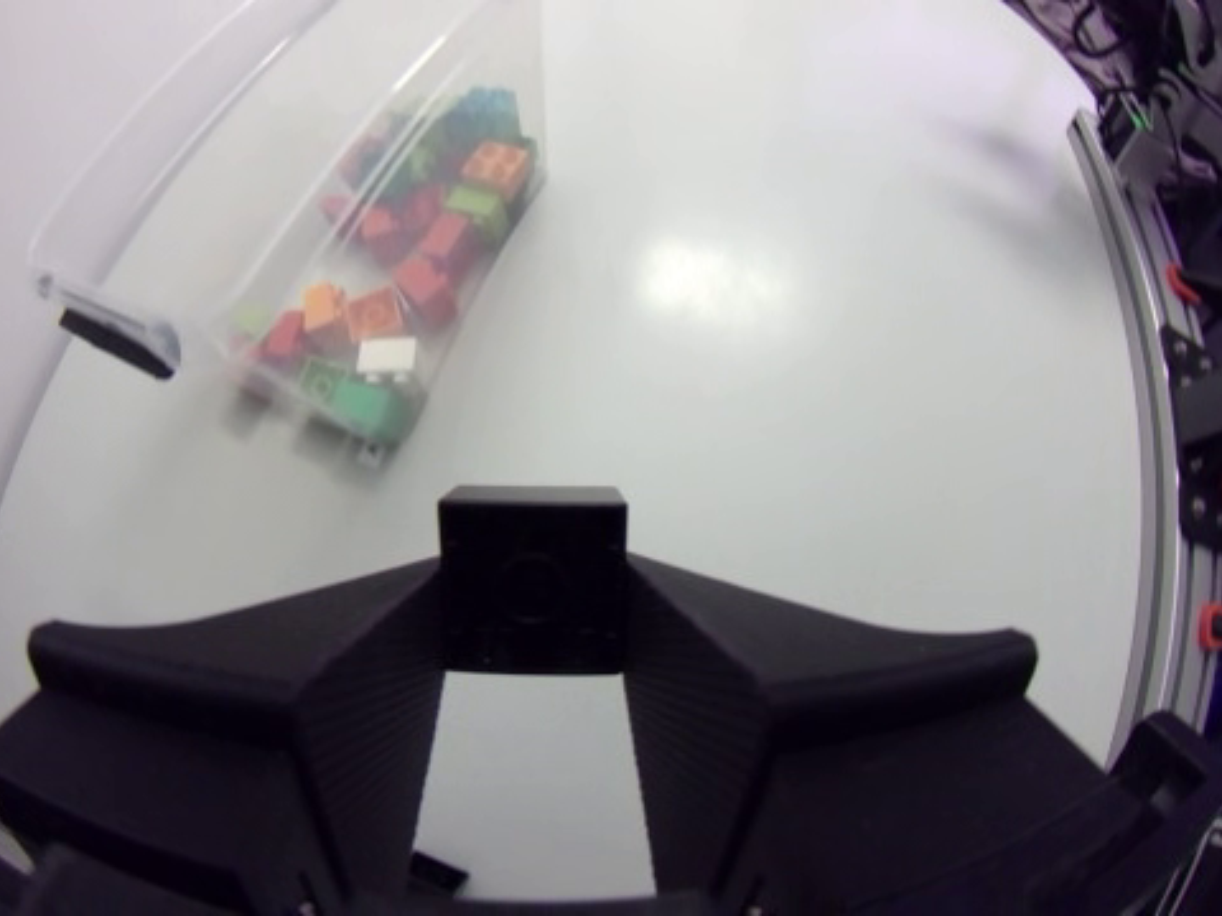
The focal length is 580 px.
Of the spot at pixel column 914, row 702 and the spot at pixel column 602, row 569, the spot at pixel column 602, row 569 is lower.
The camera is 28 cm above the tabletop.
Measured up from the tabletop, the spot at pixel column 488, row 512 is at 19 cm.
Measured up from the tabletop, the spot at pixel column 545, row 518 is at 19 cm.
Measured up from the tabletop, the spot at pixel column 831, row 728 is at 24 cm.
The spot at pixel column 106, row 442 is 0 cm above the tabletop.
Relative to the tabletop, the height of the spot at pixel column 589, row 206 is 0 cm.
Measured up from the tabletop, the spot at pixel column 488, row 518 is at 19 cm.
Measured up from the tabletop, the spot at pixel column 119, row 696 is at 25 cm.
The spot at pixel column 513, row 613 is 18 cm above the tabletop.
